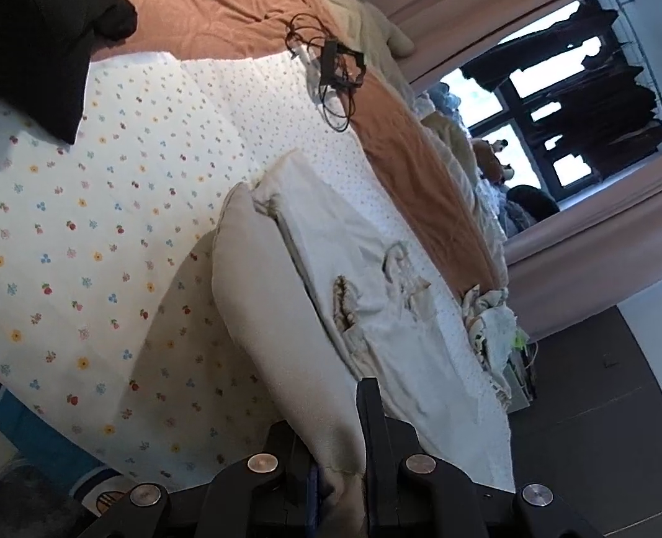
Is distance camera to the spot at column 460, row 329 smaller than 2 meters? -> yes
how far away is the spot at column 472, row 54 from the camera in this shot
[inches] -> 58.0 inches
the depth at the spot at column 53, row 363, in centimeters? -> 18.4 centimeters
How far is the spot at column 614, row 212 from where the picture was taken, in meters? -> 1.607 meters
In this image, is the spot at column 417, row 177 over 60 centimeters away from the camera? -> yes
